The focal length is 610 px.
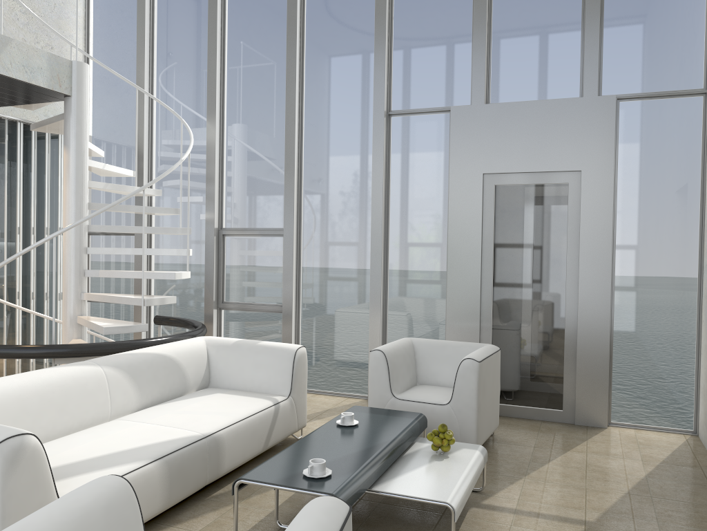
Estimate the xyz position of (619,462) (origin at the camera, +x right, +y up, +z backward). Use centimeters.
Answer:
(181, -134, -417)

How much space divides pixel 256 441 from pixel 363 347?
214 cm

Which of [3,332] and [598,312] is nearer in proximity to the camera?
[598,312]

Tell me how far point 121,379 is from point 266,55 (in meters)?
3.78

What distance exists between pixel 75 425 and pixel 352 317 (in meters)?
2.96

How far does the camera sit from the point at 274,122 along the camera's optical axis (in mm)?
6186

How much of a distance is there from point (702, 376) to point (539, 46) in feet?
9.80

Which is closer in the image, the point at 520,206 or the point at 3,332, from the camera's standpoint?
the point at 520,206

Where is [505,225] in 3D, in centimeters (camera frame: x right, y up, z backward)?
(132, 34, -529)

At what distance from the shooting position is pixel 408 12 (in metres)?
5.67

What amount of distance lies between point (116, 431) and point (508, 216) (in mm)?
3527

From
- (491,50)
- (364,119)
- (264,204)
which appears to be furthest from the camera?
(264,204)

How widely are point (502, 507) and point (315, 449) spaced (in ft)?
3.71

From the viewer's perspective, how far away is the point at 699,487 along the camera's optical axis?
3.73 metres

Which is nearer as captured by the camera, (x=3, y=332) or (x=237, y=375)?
(x=237, y=375)

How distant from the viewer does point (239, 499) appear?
343cm

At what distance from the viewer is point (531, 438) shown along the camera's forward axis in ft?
15.3

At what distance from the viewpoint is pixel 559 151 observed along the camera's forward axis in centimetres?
509

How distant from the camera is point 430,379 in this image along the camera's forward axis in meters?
4.76

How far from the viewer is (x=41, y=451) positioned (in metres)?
2.35

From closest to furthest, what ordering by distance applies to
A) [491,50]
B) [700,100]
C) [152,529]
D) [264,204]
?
[152,529] < [700,100] < [491,50] < [264,204]

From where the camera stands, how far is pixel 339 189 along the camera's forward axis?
5.94 m

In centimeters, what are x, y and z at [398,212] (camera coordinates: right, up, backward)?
(42, 49, -573)
